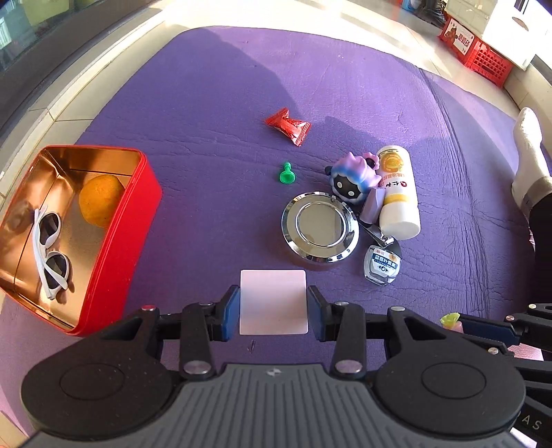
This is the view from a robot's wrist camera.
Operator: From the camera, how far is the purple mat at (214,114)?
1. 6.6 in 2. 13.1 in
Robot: 2. 13.1 in
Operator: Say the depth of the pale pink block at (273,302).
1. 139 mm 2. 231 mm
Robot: 1. 139 mm
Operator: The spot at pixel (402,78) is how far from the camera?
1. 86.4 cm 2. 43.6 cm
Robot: 2. 43.6 cm
